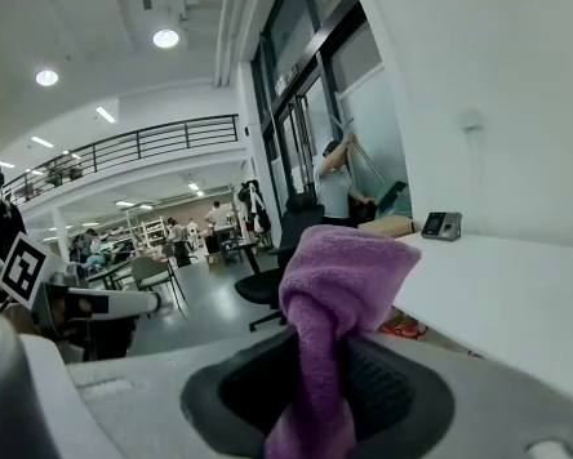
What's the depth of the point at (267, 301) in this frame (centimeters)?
around 126.2 centimetres
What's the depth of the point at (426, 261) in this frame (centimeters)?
around 54.3 centimetres
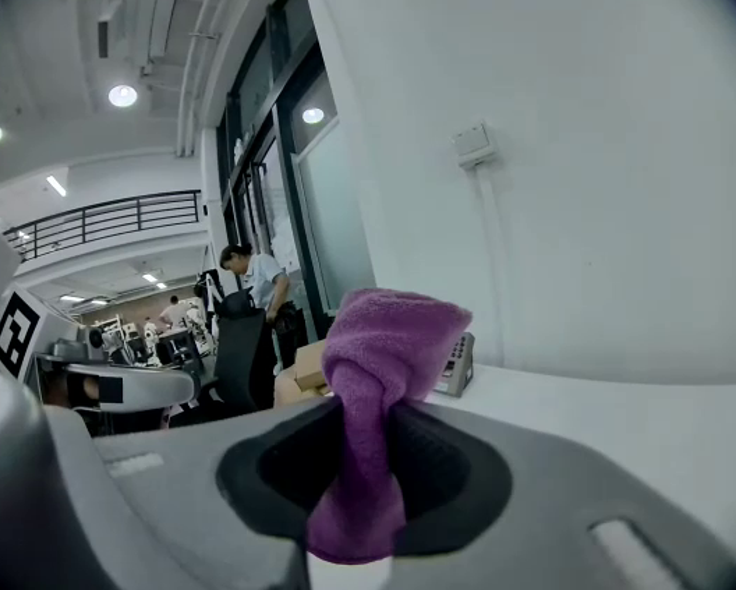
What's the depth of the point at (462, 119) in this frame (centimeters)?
around 38.8 centimetres
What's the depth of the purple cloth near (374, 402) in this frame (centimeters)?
around 9.2 centimetres
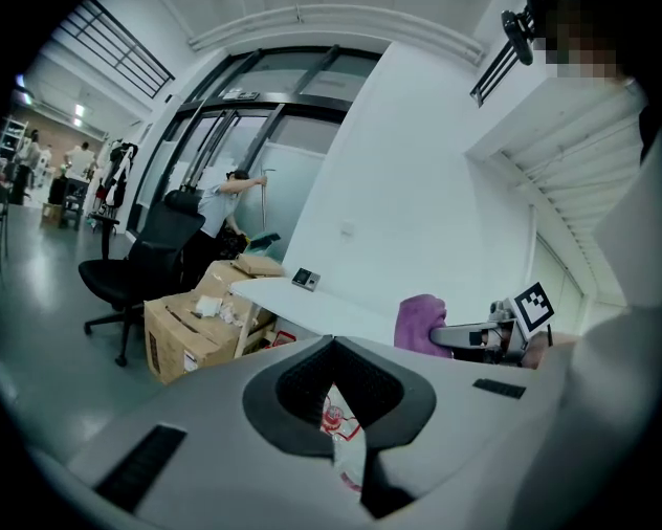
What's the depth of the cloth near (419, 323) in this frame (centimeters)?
around 22.7 centimetres
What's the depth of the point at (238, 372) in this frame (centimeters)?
around 6.1 centimetres
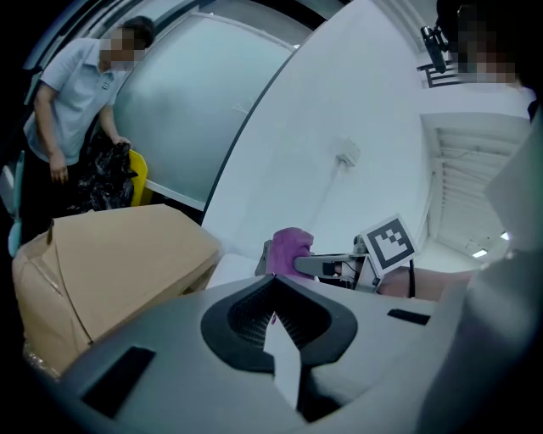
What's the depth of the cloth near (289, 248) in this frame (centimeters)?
around 23.8 centimetres
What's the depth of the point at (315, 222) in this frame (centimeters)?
around 47.4 centimetres
